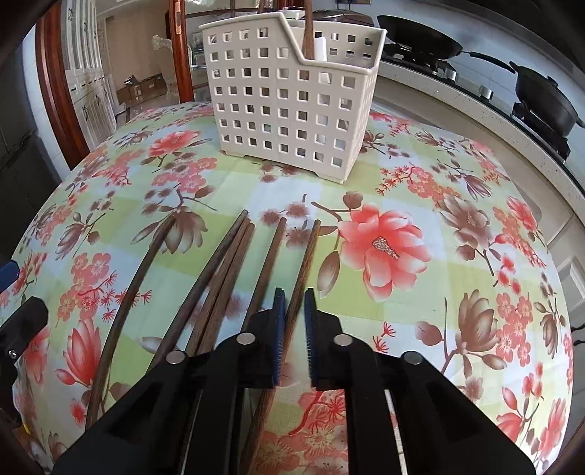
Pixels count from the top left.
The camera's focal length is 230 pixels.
The camera is separated from the white perforated basket seen at 285,109 by 16.5 centimeters.
Going straight from the surface at 327,146 to the white perforated basket seen at 285,109 covers 4.8 centimeters.
When the surface at 235,199 and the flowered tablecloth seen at 438,292 are compared by distance to the camera, the closer is the flowered tablecloth seen at 438,292.
Of the surface at 128,92 and the surface at 366,116, the one sitting further away is the surface at 128,92.
Measured from the camera, the surface at 327,146 is 17.6 centimeters away.
The estimated depth of the surface at 149,125 from the camera is 31.9 centimeters.
Given the surface at 180,83 and the surface at 446,238, the farther one from the lens is the surface at 180,83.
